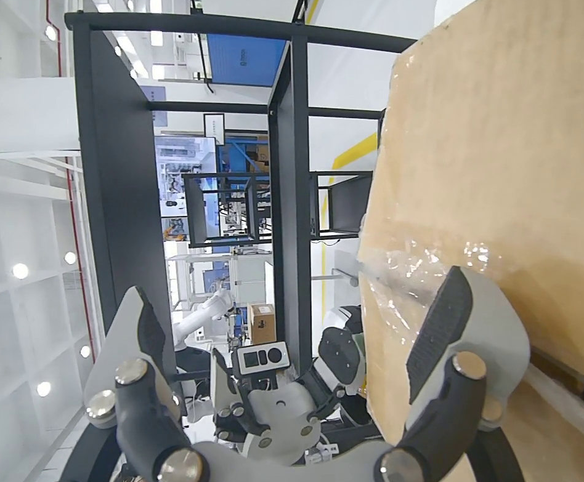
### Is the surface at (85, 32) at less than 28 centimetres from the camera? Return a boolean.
False

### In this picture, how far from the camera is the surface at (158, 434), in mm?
63 millimetres

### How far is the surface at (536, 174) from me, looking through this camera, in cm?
8 centimetres

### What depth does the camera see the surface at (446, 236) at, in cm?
12 centimetres

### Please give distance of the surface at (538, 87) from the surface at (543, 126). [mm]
12 millimetres

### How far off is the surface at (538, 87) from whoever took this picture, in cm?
8 centimetres

